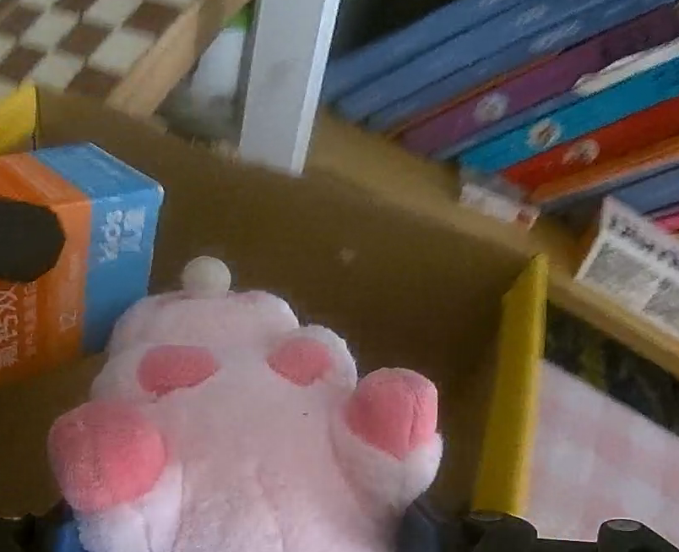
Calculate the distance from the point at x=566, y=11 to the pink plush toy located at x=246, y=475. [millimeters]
357
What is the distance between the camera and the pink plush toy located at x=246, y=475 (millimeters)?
108
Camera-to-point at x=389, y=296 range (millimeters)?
268
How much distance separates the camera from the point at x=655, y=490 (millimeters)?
324
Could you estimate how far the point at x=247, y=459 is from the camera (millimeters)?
110
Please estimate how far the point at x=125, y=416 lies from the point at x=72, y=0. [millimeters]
354
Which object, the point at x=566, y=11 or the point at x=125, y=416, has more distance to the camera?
point at x=566, y=11
